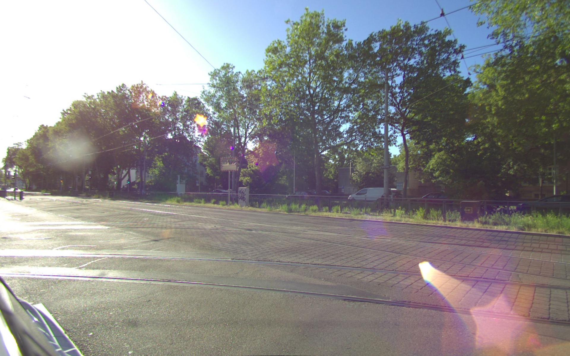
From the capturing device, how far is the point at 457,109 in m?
20.8

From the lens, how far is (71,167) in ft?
256

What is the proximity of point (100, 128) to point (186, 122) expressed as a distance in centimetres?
2067

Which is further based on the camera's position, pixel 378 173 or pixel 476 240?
pixel 378 173

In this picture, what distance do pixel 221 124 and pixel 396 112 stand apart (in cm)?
2083

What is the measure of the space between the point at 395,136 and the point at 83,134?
5101 centimetres

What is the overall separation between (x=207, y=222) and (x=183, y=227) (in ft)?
6.18

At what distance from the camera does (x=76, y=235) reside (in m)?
9.20

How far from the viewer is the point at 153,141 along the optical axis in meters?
58.9

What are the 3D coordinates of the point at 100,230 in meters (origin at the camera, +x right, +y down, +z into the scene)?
(-6.35, 1.83, 10.44)

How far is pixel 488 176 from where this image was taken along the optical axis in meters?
18.5

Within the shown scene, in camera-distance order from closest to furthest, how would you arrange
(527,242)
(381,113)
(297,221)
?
(527,242), (297,221), (381,113)

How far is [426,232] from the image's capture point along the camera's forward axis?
32.3 feet

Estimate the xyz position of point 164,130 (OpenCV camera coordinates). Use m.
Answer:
(-18.82, -7.28, 47.94)

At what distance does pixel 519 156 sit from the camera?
2807 centimetres

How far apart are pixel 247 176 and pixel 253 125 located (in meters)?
23.2

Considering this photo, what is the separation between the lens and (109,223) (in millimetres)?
12307

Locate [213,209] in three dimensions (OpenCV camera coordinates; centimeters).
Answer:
(-475, 221, 2080)

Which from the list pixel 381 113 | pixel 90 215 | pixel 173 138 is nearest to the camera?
pixel 90 215

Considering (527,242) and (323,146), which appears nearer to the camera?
(527,242)

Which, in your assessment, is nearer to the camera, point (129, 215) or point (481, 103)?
point (129, 215)

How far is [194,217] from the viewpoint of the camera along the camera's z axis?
49.2 ft

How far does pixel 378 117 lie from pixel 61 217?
23902mm
